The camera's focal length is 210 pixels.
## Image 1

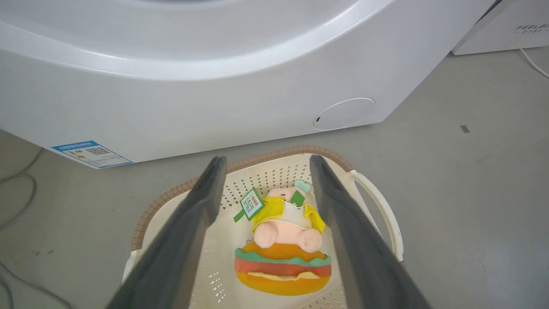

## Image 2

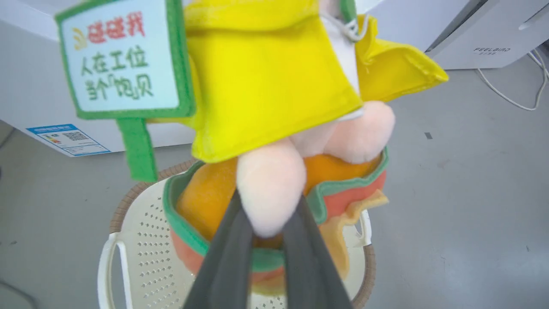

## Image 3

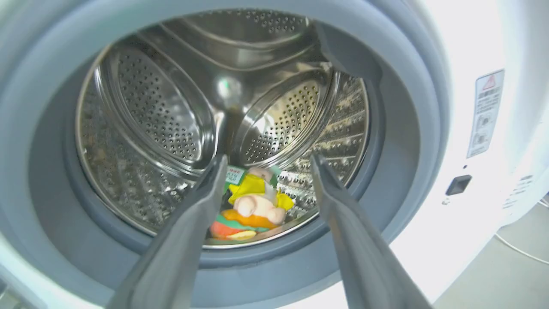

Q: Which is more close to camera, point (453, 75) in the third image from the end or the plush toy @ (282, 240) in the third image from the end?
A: It's the plush toy @ (282, 240) in the third image from the end.
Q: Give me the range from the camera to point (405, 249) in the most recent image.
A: Estimated at 24.6 cm.
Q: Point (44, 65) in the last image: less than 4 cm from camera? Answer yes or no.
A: no
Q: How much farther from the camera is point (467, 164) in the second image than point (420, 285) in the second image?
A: It's 13.4 cm deeper.
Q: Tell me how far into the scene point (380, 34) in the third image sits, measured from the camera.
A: About 11.6 cm from the camera.
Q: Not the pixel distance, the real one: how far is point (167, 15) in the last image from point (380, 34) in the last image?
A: I get 11.1 cm.
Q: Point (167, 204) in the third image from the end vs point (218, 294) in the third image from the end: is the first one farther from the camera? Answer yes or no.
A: no
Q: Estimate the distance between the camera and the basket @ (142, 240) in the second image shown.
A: Its depth is about 28.9 cm.
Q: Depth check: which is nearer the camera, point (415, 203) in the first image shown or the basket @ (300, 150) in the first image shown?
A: Should be the basket @ (300, 150) in the first image shown.
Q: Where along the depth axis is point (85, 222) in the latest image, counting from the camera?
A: It's about 17.9 cm away.
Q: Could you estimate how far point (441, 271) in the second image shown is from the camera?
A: About 40.3 cm.
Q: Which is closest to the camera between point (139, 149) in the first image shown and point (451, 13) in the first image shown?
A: Point (451, 13) in the first image shown is in front.
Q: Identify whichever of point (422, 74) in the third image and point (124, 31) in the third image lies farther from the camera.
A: Point (422, 74) in the third image is further away.
